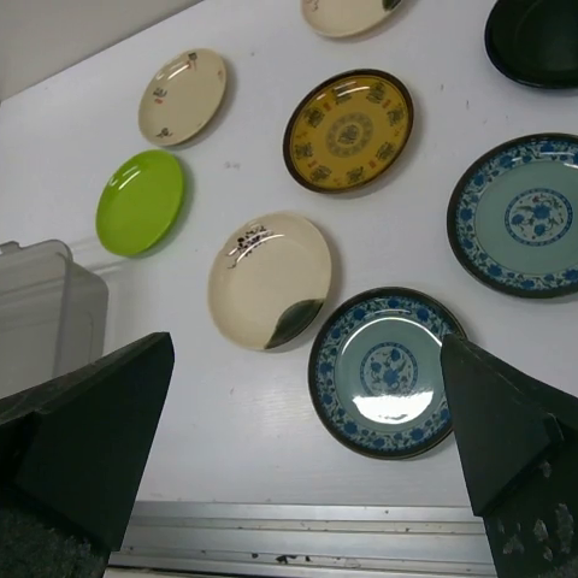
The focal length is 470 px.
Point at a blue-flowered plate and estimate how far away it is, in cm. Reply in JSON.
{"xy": [546, 211], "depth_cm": 40.8}
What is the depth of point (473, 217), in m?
0.434
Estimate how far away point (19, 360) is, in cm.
65.7
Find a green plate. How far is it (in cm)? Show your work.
Position in the image: (141, 199)
Endpoints: (115, 253), (166, 152)
Span in the image = √((166 - 115)² + (253 - 152)²) = 113 px
Physical span ≈ 15.0 cm
Distance from the camera = focal length × physical span / span in the image = 470 × 15.0 / 113 = 62.4 cm
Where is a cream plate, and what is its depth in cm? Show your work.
Position in the image: (270, 273)
Endpoints: (230, 340), (308, 223)
Span in the image = √((308 - 230)² + (340 - 223)²) = 141 px
Physical span ≈ 15.2 cm
Distance from the camera = focal length × physical span / span in the image = 470 × 15.2 / 141 = 50.7 cm
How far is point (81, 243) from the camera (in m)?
0.670
